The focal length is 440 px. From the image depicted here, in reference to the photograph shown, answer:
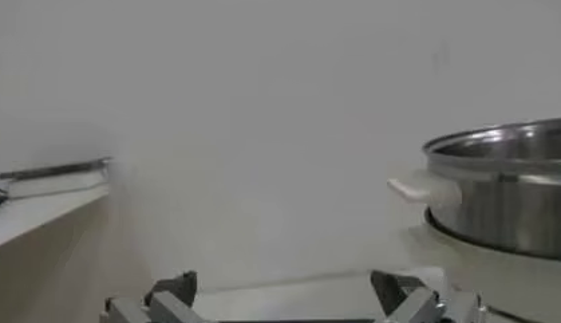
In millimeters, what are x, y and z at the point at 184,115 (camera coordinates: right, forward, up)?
(-152, 686, 71)

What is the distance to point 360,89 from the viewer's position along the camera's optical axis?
26.43 inches

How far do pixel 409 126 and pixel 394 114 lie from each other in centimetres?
2.9

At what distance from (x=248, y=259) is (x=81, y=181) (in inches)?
11.19

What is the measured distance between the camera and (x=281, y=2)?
66.2 cm

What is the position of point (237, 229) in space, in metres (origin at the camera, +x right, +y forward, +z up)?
(-0.070, 0.704, -0.110)

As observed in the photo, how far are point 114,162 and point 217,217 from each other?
7.41 inches

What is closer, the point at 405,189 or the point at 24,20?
the point at 405,189

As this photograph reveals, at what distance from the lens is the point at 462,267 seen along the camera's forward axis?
384 mm

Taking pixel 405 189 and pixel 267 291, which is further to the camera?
pixel 267 291

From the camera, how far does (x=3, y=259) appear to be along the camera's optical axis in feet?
2.341

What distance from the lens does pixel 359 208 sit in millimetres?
694

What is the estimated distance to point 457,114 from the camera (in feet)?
2.199

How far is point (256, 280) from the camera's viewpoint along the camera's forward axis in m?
0.717

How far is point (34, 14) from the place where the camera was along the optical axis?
26.62 inches

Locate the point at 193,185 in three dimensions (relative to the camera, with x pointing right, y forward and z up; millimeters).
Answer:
(-140, 698, -39)

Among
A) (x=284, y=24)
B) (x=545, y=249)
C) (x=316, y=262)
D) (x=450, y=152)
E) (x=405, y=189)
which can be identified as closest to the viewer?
(x=545, y=249)

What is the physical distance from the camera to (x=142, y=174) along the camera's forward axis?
69.8 cm

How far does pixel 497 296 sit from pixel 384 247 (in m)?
0.342

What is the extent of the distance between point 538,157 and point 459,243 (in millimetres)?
236

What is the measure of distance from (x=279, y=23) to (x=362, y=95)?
16.5 cm

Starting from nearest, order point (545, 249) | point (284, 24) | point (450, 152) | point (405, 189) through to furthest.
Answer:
1. point (545, 249)
2. point (405, 189)
3. point (450, 152)
4. point (284, 24)

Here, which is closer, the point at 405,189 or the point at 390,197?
the point at 405,189
